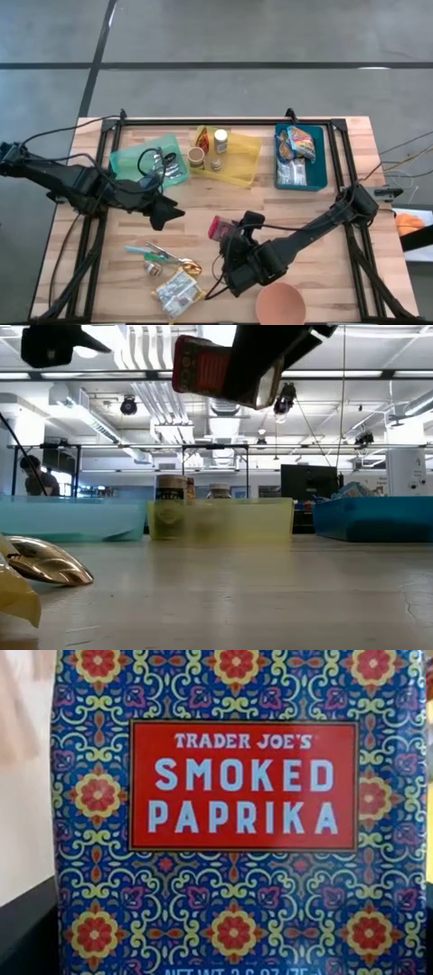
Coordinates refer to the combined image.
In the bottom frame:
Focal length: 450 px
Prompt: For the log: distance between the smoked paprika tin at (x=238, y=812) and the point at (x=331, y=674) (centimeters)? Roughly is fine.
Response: Approximately 3 cm.

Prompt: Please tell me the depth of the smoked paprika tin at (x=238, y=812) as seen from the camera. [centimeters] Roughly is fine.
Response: The depth is 7 cm.

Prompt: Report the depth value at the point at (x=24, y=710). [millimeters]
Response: It's roughly 257 mm from the lens.

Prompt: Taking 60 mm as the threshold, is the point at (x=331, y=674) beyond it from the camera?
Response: Yes.

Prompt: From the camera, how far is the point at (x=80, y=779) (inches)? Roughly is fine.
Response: About 3 in from the camera.

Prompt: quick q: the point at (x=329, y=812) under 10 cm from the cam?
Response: Yes.

